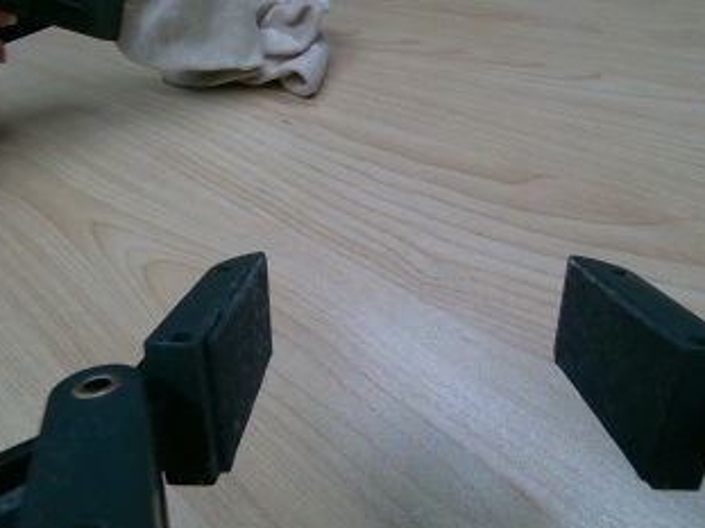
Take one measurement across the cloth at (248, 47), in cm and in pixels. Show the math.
Real size ≈ 12.3 cm
Edges: (119, 47), (327, 47)
Size in the image = 327 - 119 = 208 px
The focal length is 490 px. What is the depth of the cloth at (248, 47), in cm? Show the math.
Distance = focal length * real size / size in the image = 490 * 12.3 / 208 = 29.0 cm
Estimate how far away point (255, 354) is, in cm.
9.3
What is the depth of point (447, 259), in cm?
17.8
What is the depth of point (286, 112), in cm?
27.2
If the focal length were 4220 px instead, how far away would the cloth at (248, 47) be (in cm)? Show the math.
Distance = focal length * real size / size in the image = 4220 * 12.3 / 208 = 249.5 cm
